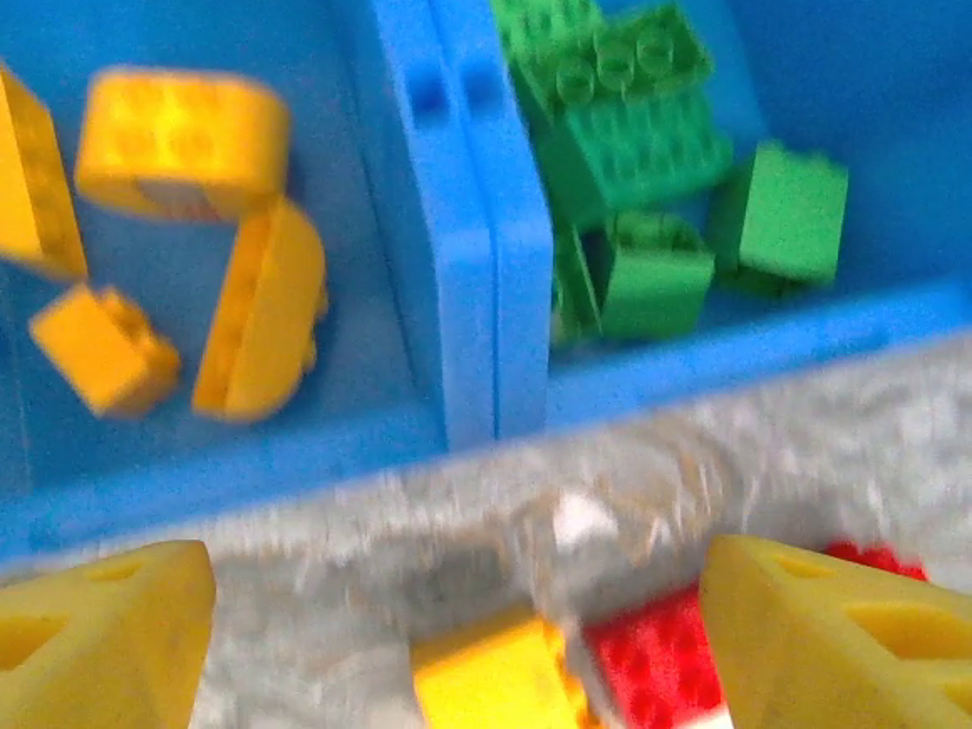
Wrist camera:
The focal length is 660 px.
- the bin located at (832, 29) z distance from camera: 20.7 centimeters
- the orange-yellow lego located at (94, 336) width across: 2.8 centimeters
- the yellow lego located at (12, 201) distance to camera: 19.0 centimeters
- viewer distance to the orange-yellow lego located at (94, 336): 18.5 centimeters
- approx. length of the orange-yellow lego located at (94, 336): 4.2 centimeters
